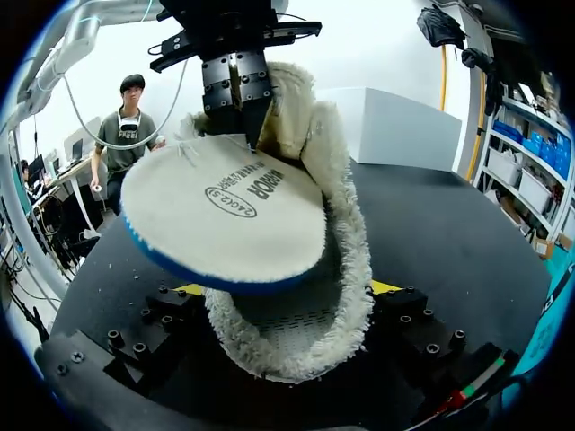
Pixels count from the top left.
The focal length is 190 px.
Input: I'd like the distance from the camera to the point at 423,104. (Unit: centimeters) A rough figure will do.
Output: Maybe 25 centimetres.
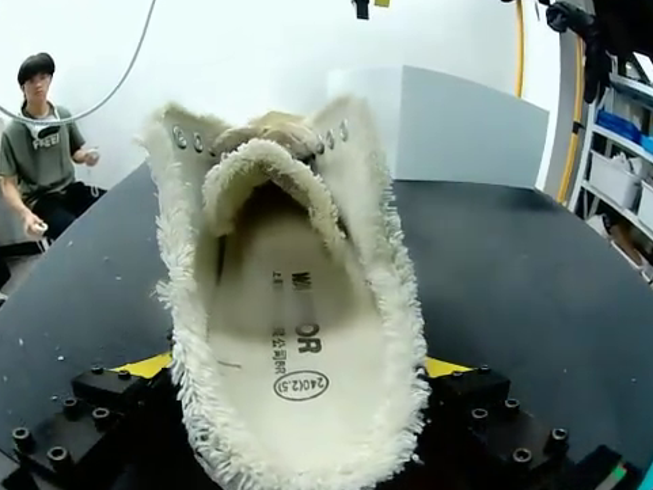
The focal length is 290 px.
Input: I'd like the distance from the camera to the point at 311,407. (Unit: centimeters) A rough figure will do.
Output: Maybe 7 centimetres.
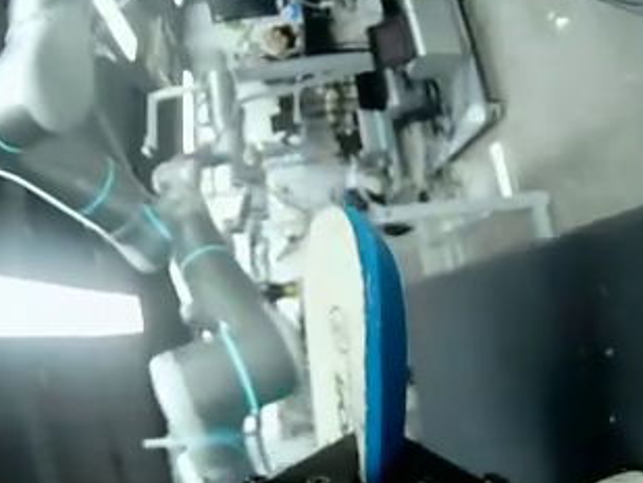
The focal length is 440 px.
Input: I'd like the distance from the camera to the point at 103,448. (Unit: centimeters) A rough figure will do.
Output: Maybe 335 centimetres.
